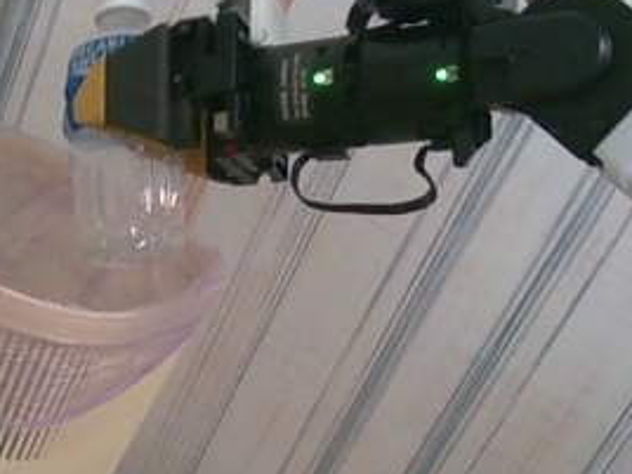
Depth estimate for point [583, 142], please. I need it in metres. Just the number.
0.440
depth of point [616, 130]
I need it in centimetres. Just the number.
43.4
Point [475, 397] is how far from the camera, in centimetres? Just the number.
78.9
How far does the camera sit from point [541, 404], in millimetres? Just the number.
775
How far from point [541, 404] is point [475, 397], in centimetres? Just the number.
5.1
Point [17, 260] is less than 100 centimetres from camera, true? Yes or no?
Yes.
